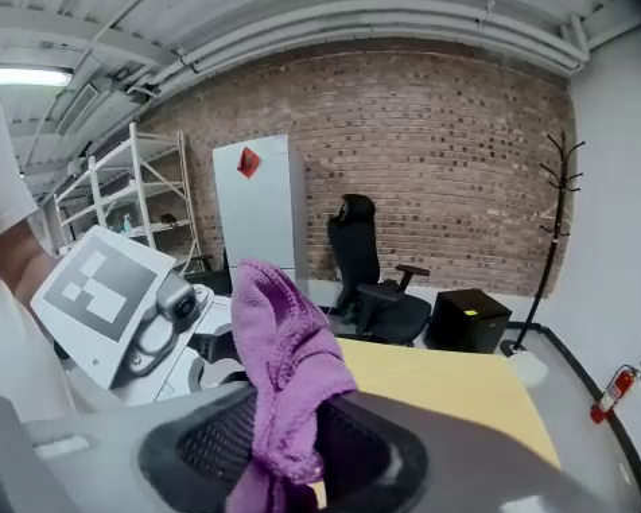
### distance from camera to pixel x=381, y=341? (in feet)
Around 3.6 feet

### Tell me if pixel x=221, y=123 is nearer to the camera than 10 feet. (yes/no)
Yes

### Is distance camera to pixel x=334, y=109 smaller than 10 feet? (yes/no)
Yes

### Is pixel x=395, y=171 or is pixel x=321, y=284 the farther one from the camera?
Pixel x=321, y=284

